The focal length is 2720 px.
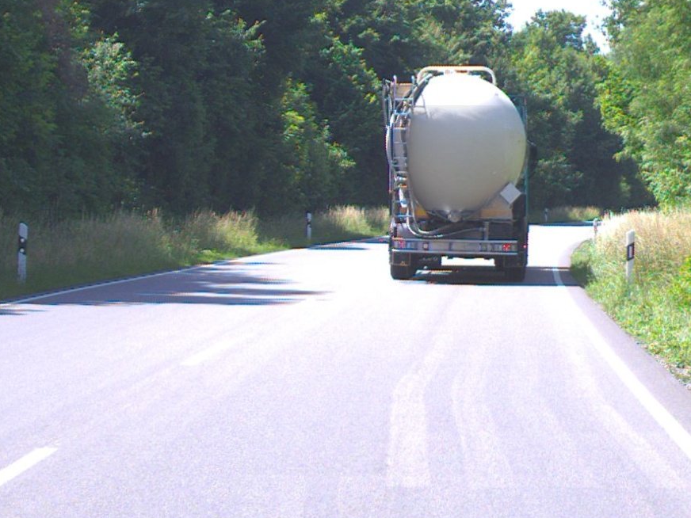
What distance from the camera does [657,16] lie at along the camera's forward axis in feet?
250

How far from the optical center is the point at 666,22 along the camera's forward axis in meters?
76.9

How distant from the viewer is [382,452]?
16.2 m

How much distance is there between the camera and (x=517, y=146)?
4758cm

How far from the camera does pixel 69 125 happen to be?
6926cm

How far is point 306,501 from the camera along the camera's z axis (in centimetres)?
1357

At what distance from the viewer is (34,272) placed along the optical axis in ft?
141

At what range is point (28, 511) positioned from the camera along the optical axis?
1309cm

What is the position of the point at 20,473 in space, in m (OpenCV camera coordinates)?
(-1.75, 1.14, 14.73)

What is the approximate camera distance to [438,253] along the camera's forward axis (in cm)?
5032
